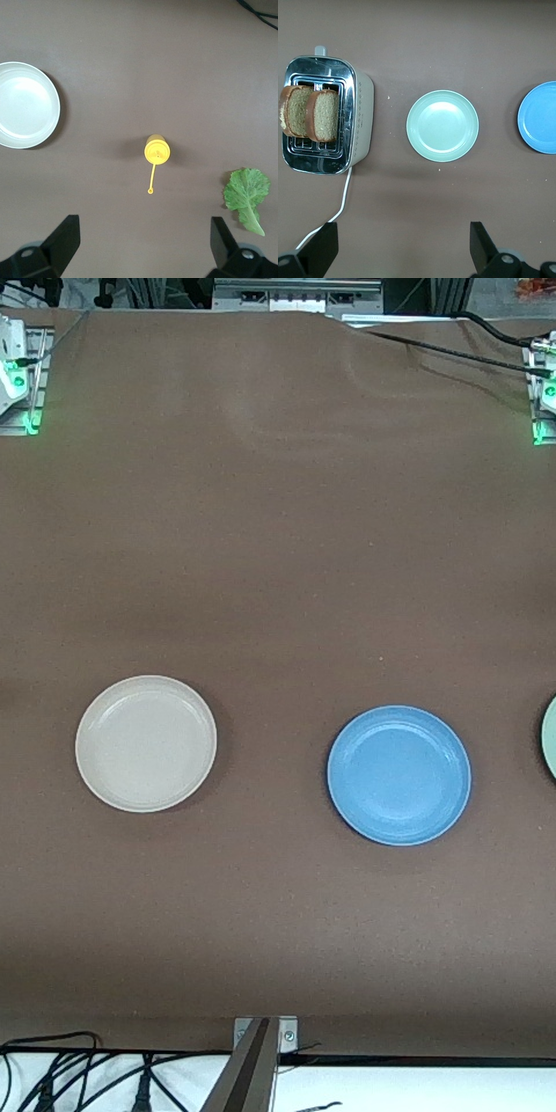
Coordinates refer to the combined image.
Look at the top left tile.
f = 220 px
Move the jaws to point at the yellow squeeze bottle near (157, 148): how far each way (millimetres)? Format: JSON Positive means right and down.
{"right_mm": 4, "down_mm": -16}
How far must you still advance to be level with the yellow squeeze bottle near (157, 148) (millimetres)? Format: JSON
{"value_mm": 247}
